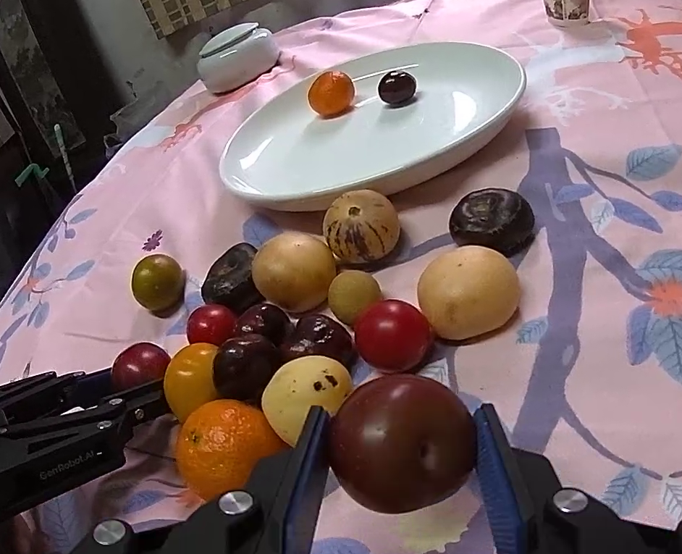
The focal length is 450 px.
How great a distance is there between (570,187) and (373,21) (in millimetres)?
575

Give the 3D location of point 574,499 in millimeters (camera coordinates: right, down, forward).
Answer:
(41, 40, 65)

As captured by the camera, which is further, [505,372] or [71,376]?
[71,376]

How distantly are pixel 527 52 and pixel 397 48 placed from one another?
0.136 meters

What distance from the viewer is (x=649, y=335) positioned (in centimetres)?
15.1

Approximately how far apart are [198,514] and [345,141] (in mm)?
330

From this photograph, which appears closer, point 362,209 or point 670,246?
point 670,246

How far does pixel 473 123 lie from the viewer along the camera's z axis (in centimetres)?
30.9

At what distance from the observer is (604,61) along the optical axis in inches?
12.58

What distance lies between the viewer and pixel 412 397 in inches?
4.33

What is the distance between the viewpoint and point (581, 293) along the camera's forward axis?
0.182m

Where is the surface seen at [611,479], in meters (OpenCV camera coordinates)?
(0.092, 0.070, 0.122)

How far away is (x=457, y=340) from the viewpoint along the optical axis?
192 mm

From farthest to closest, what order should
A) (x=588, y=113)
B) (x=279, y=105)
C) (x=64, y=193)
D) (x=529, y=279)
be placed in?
(x=64, y=193), (x=279, y=105), (x=588, y=113), (x=529, y=279)

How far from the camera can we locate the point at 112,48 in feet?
4.837

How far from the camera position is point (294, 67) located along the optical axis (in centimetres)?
61.7

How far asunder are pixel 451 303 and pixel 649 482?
106 mm

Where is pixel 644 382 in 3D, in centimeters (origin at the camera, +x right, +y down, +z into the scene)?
(11.6, 4.0, 13.9)

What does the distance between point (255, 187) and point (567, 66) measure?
0.971ft

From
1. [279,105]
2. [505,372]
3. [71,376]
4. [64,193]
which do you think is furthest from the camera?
[64,193]

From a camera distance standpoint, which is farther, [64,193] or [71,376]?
[64,193]

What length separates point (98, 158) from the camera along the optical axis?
161.9 centimetres

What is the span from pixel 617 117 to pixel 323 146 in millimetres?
236
